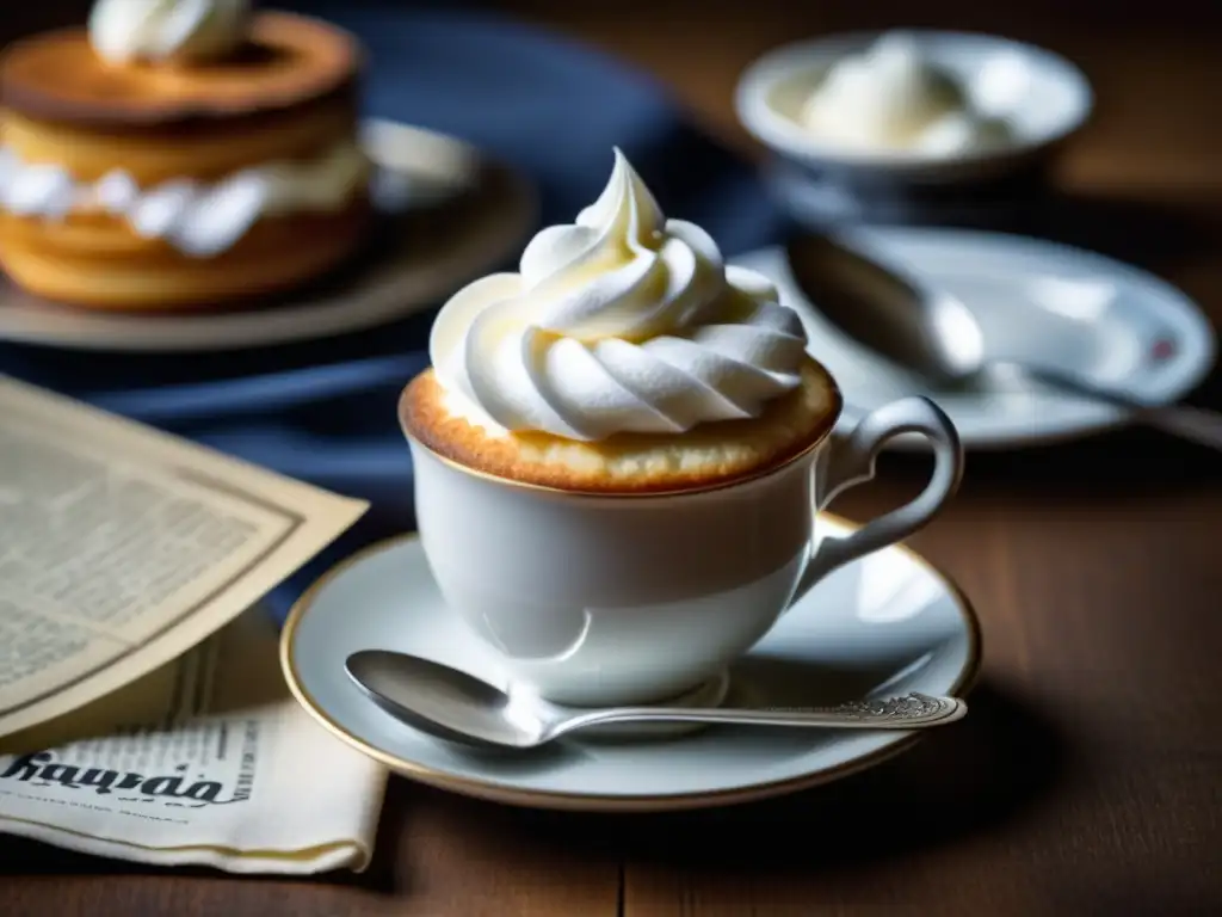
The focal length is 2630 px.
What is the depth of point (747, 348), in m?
0.539
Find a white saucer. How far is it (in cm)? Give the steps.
Position in the image: (696, 769)
Edges: (290, 685), (974, 676)
Apparent size = sqrt((974 - 290)^2 + (685 - 676)^2) = 684 px
Actual size: about 14.6 cm
Depth = focal length * actual size / apparent size = 2630 * 14.6 / 684 = 56.1 cm
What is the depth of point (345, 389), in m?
0.712
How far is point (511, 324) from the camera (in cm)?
54.9
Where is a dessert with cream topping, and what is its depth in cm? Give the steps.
Position in the image: (619, 359)
Edges: (403, 393), (818, 363)
Apparent size = sqrt((818 - 403)^2 + (393 - 363)^2) = 416 px
Actual size: about 8.5 cm
Depth = focal length * actual size / apparent size = 2630 * 8.5 / 416 = 53.7 cm
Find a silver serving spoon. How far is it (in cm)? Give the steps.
Position in the image: (545, 722)
Edges: (350, 674), (961, 718)
Apparent size = sqrt((961 - 350)^2 + (718 - 674)^2) = 613 px
Actual size: about 12.5 cm
Depth = focal length * actual size / apparent size = 2630 * 12.5 / 613 = 53.6 cm
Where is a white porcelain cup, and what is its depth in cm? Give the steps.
Position in the image: (653, 559)
Edges: (448, 603), (951, 496)
Apparent size = sqrt((951 - 448)^2 + (603 - 496)^2) = 514 px
Actual size: about 10.5 cm
Depth = focal length * actual size / apparent size = 2630 * 10.5 / 514 = 53.7 cm
